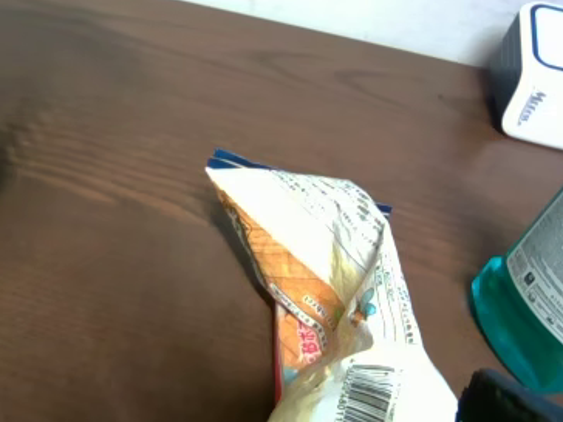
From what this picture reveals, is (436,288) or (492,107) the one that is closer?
(436,288)

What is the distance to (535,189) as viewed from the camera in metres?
0.44

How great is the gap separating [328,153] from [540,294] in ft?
0.60

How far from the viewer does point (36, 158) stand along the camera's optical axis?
322 mm

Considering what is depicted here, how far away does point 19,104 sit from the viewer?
0.36 m

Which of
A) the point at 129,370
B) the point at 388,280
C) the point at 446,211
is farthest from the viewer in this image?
the point at 446,211

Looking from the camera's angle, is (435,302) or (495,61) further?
(495,61)

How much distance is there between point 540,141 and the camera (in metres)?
0.49

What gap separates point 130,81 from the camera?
1.357ft

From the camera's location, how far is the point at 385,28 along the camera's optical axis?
1.879 feet

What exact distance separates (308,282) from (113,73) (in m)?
0.28

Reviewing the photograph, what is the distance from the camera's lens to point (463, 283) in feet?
1.11

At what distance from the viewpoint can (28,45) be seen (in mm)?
418

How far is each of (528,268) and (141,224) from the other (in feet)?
0.72

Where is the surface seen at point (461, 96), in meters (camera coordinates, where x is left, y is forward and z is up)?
(-0.177, 0.531, 0.114)

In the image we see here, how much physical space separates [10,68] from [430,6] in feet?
1.39

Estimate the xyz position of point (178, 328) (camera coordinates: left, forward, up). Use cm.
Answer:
(5.5, 25.9, -6.2)

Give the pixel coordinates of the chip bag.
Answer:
[336, 328]
